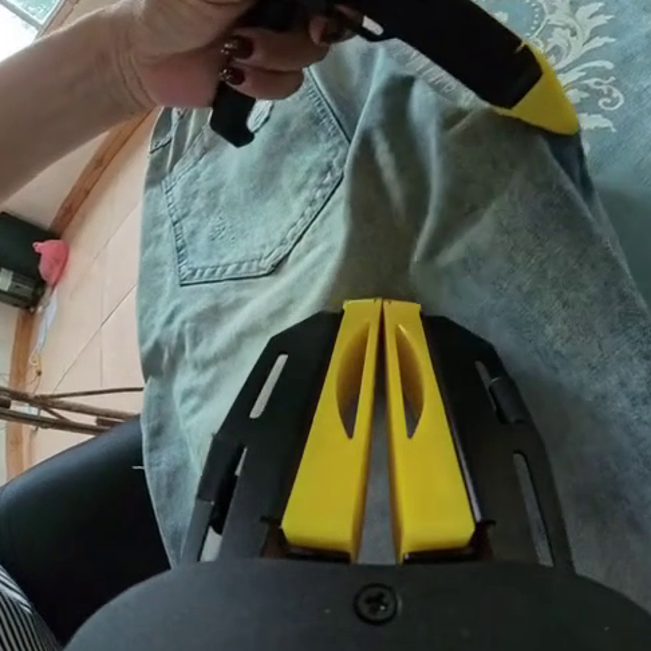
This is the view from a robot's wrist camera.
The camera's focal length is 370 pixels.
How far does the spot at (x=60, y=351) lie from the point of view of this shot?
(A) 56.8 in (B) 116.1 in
B
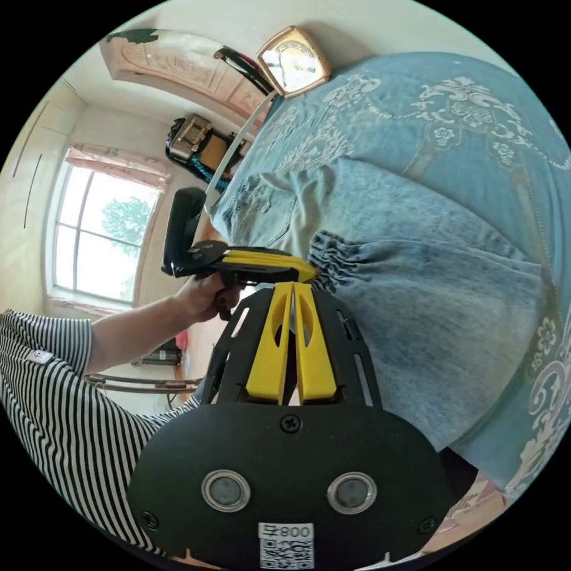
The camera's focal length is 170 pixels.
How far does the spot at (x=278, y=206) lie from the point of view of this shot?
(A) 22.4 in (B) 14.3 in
A
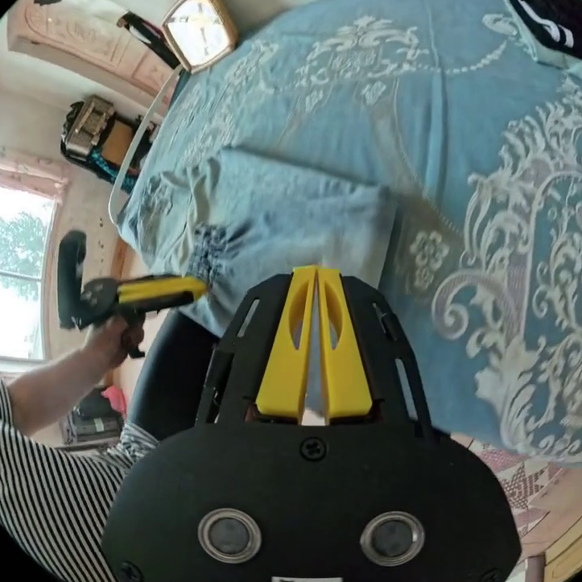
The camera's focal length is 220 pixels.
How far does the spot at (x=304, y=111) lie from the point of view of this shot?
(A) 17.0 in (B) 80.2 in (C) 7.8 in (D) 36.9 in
A
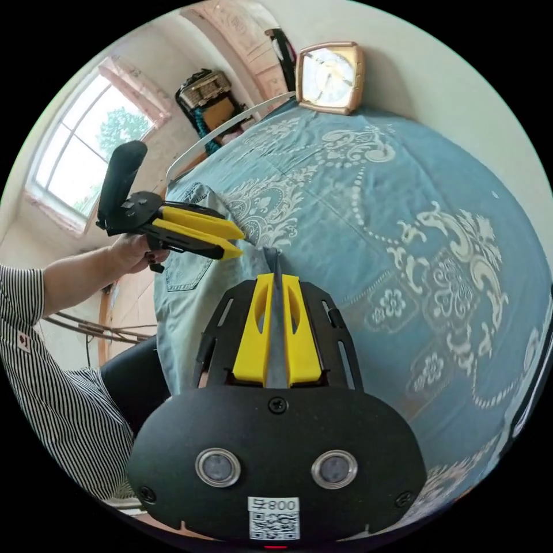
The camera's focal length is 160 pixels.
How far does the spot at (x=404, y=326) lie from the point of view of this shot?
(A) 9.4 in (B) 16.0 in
A
